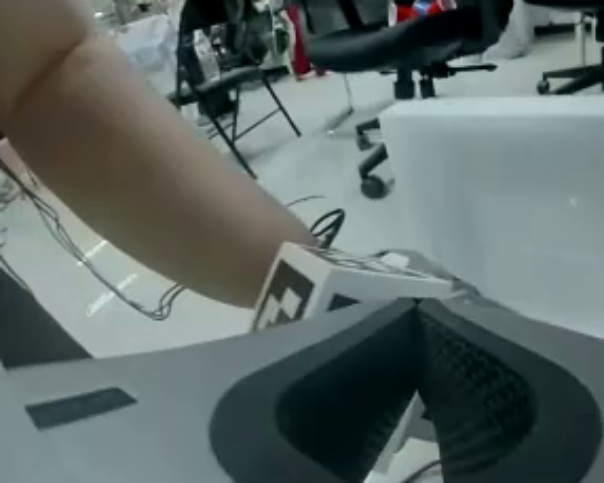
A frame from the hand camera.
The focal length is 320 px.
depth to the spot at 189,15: 1.001 m
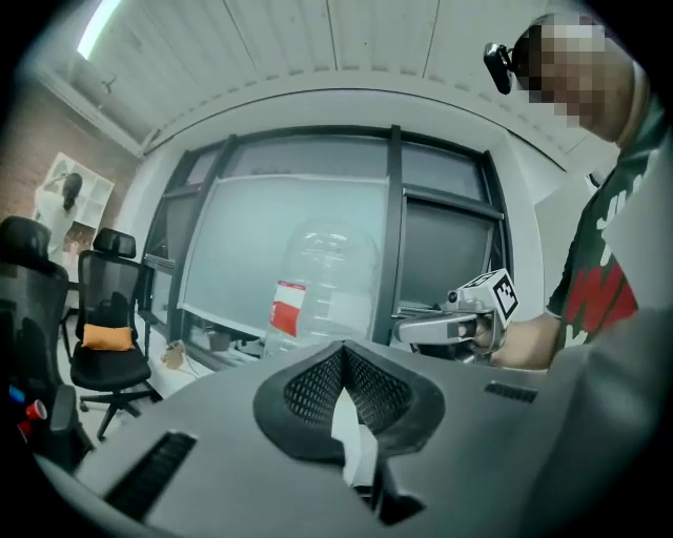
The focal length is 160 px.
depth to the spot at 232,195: 1.170 m
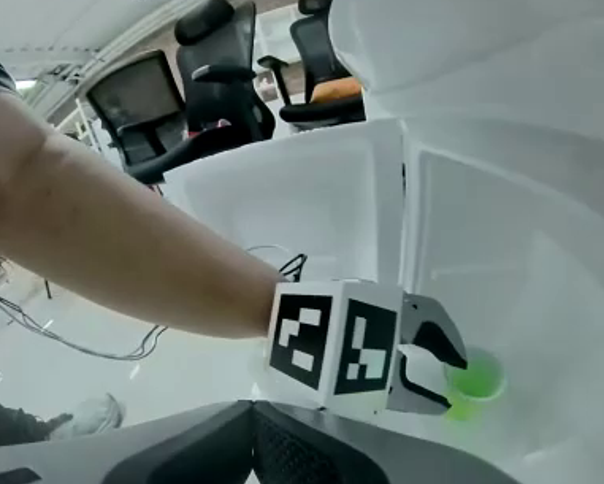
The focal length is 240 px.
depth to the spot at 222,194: 0.321 m
